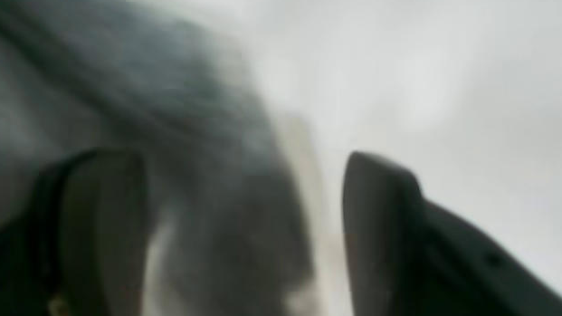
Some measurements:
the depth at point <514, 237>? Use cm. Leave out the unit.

12.4

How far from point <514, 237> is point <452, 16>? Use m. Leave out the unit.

0.055

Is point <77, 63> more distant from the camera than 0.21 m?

Nope

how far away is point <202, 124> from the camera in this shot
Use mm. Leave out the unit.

112

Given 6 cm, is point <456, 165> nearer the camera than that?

Nope

